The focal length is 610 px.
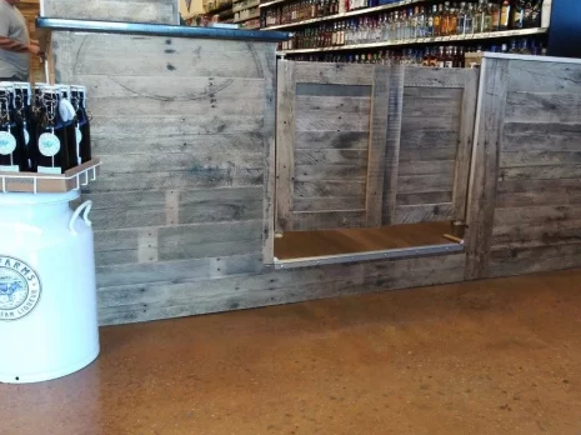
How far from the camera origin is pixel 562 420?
1.99 meters

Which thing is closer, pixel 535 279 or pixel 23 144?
pixel 23 144

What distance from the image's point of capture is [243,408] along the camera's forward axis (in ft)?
6.65

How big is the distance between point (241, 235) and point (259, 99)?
24.8 inches

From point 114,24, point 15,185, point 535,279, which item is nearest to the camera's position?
point 15,185

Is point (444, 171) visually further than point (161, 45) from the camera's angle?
Yes

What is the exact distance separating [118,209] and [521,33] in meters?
2.78

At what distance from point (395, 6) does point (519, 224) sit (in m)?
2.67

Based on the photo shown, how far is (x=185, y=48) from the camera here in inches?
102

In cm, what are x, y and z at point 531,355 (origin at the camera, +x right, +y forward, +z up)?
(99, 248, -57)

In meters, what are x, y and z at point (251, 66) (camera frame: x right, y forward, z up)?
(-0.17, 2.73, 0.67)

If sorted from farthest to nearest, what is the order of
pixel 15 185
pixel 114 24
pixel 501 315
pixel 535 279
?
pixel 535 279 → pixel 501 315 → pixel 114 24 → pixel 15 185

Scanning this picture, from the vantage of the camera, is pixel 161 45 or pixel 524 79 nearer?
pixel 161 45

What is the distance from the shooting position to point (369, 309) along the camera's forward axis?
2966mm

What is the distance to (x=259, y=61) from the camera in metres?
2.74

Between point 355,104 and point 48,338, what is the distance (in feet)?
5.69

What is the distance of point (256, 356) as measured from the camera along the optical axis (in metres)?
2.42

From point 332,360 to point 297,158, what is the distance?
1005mm

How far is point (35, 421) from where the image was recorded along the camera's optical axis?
75.8 inches

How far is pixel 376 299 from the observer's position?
3.11 meters

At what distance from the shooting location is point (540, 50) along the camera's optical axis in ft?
12.7

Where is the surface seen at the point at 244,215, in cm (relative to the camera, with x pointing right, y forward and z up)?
(-21, 284, 1)

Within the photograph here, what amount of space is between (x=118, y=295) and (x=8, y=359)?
604 millimetres
